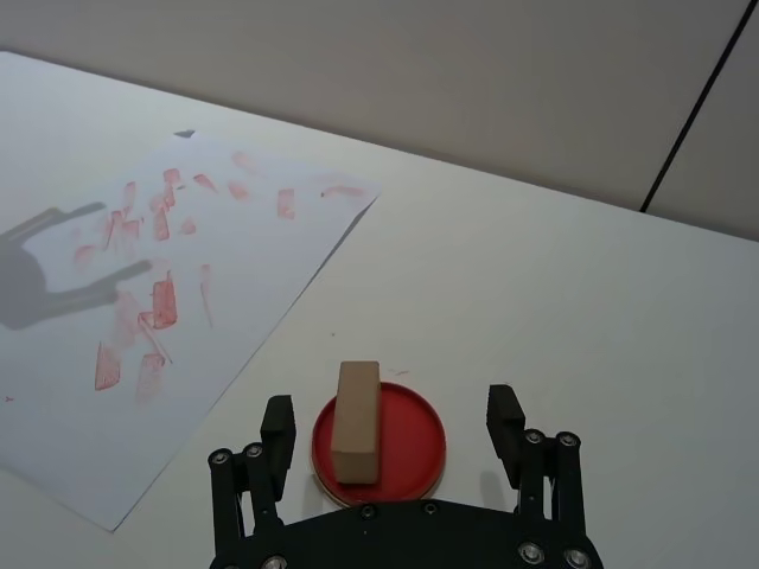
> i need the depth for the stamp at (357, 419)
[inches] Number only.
8.3
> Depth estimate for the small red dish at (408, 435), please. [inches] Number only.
9.4
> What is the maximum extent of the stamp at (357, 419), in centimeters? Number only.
5.7
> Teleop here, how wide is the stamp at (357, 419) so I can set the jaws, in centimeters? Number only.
2.1
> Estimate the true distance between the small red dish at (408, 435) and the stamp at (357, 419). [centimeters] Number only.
4.2
